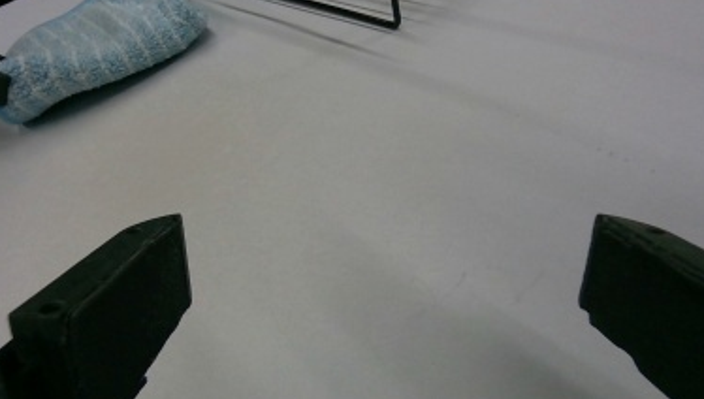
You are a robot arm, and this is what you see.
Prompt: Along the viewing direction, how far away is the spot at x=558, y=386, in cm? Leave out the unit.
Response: 11.7

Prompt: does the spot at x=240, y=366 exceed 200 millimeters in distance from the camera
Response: no

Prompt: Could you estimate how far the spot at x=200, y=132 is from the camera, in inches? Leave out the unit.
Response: 9.1

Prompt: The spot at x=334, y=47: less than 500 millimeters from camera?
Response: yes

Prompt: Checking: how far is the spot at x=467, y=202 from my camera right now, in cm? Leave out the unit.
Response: 16.3

